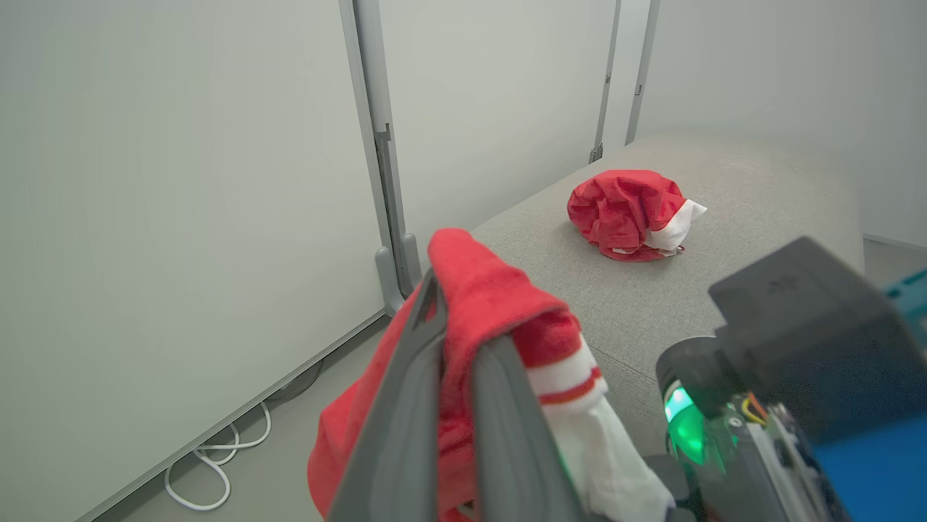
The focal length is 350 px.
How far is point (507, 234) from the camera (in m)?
0.585
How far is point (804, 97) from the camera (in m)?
0.933
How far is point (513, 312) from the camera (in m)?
0.076
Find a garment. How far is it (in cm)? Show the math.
Location: (628, 209)
Edges: (606, 255), (656, 172)
Apparent span = √((656 - 606)² + (255 - 172)²) = 97 px
Real span ≈ 12.3 cm
Distance = focal length × real span / apparent span = 350 × 12.3 / 97 = 44.4 cm
